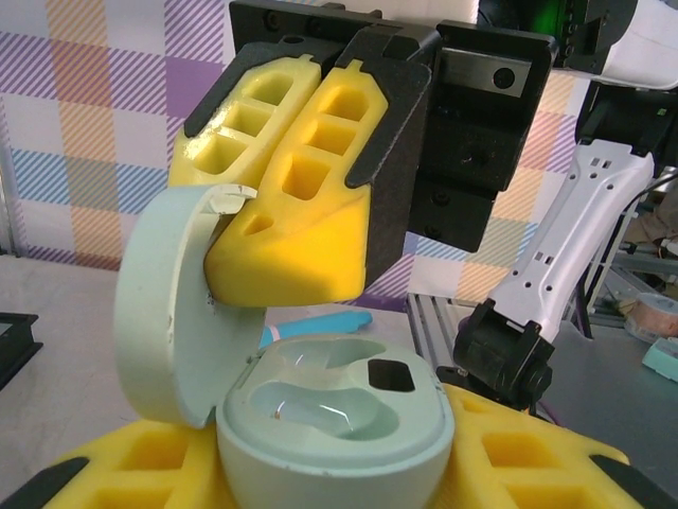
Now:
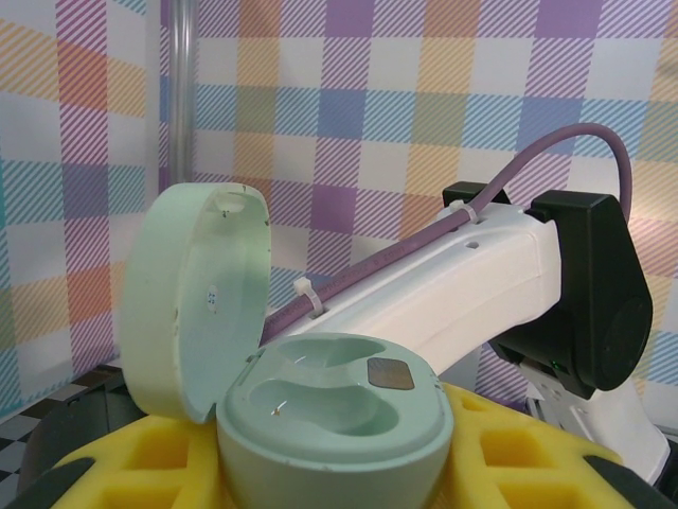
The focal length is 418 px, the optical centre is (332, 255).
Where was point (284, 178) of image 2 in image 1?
[125, 46]
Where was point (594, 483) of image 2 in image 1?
on the gripper
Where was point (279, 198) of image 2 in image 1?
[121, 74]
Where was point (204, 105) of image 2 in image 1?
out of view
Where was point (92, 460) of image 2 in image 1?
on the gripper
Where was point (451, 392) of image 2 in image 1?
on the gripper
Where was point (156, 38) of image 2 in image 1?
out of view
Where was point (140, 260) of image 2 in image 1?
moved
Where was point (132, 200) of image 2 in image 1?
out of view
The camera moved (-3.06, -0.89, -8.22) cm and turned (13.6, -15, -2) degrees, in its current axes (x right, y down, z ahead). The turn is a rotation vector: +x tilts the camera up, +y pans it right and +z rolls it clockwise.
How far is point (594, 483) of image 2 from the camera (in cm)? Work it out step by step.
Same point in image 1: it moves with the camera, so can't triangulate
Depth by eye ≈ 5.8 cm
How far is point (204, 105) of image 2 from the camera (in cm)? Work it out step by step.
Same point in image 1: out of view, so can't triangulate
Depth by eye ≈ 84.9 cm
